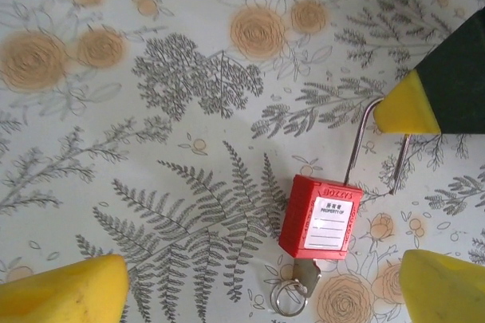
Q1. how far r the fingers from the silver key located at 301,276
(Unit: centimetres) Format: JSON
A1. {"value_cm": 11.4}

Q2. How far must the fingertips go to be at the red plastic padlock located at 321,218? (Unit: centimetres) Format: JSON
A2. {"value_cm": 9.1}

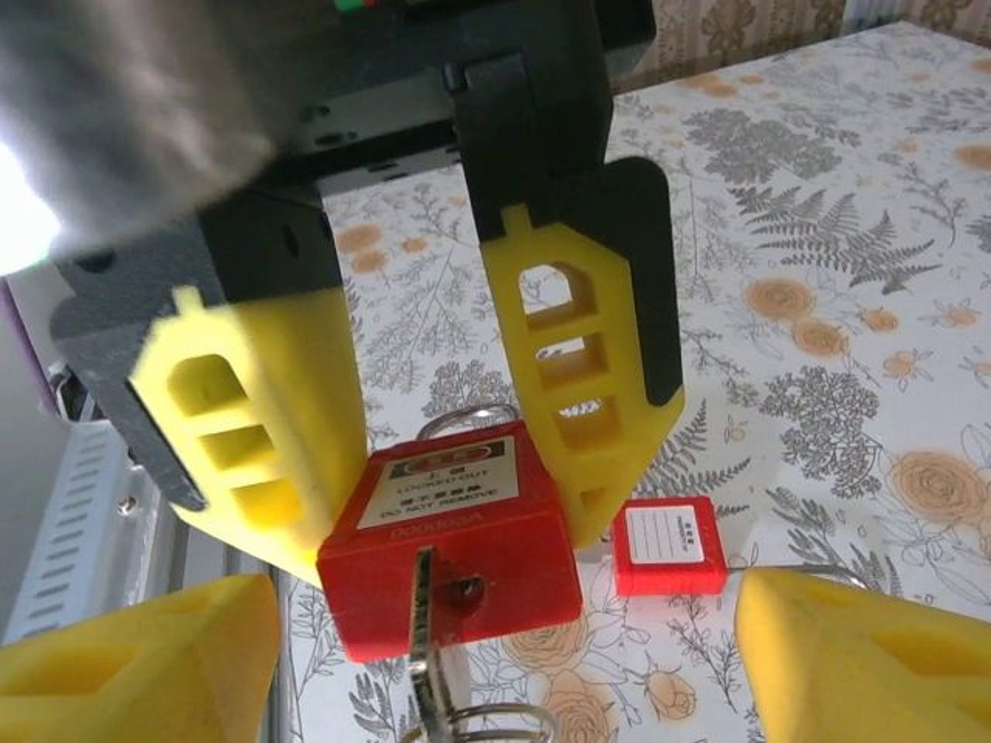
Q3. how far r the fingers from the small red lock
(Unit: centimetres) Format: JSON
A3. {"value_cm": 18.2}

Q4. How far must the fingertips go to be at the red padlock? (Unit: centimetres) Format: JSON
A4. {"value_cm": 1.5}

